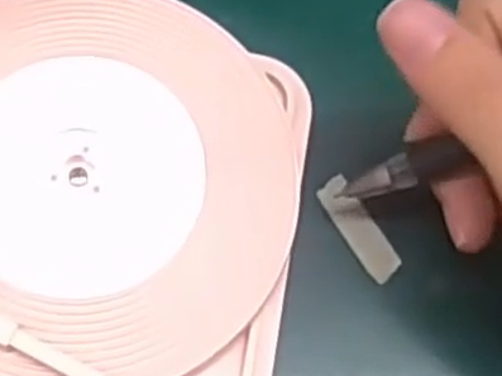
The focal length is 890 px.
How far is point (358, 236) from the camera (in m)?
0.251
